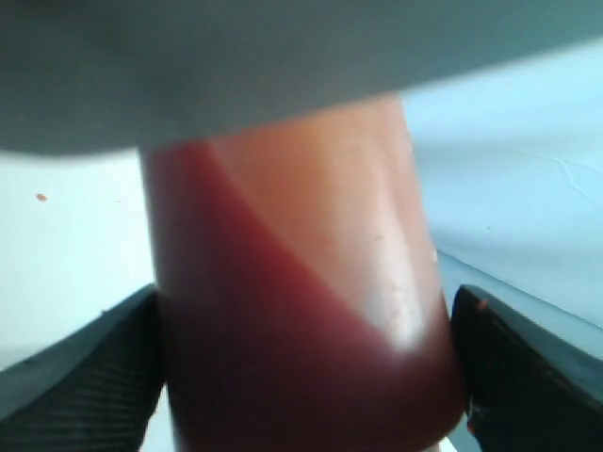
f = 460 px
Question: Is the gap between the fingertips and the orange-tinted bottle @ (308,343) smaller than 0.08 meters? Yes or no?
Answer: yes

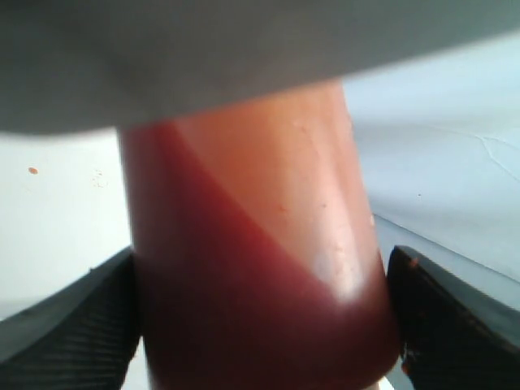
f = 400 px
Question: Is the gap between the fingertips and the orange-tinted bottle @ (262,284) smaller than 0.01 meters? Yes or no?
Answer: no

